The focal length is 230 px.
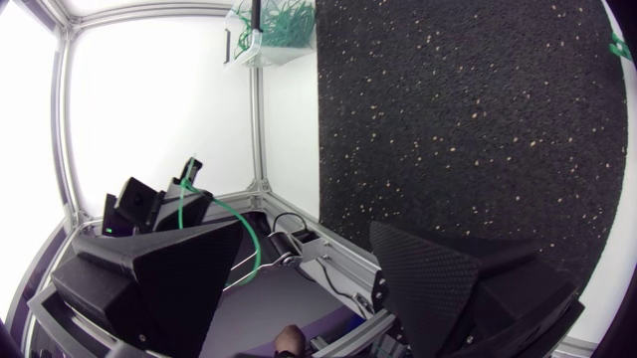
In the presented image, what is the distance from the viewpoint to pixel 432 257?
64 mm

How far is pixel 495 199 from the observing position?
222 mm

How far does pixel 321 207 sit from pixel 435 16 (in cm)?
47.9

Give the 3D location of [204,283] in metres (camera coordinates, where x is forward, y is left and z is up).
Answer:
(0.074, 0.041, -0.046)

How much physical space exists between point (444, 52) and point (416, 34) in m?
0.057

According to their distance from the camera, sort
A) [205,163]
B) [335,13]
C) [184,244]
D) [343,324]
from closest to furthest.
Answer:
[184,244], [335,13], [205,163], [343,324]

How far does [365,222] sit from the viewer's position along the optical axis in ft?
1.435

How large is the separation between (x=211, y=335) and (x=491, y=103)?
1763 millimetres

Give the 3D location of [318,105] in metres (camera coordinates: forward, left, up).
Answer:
(0.508, -0.020, 0.142)

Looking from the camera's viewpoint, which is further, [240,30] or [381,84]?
[240,30]

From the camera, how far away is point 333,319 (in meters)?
1.350

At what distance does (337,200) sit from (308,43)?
37.3 cm

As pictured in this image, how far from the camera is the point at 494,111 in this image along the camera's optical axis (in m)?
0.209

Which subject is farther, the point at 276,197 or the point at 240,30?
the point at 276,197

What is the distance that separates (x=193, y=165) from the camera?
272 millimetres

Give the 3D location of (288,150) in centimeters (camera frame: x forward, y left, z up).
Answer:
(68.3, 6.4, 5.2)

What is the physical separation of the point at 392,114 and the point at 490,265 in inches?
13.39

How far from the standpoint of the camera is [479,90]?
0.721 ft

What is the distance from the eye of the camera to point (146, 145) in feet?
2.025

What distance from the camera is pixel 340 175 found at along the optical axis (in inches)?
18.92

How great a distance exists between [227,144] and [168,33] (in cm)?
47.8

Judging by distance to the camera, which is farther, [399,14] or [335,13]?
[335,13]

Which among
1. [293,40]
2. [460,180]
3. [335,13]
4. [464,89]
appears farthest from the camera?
[293,40]
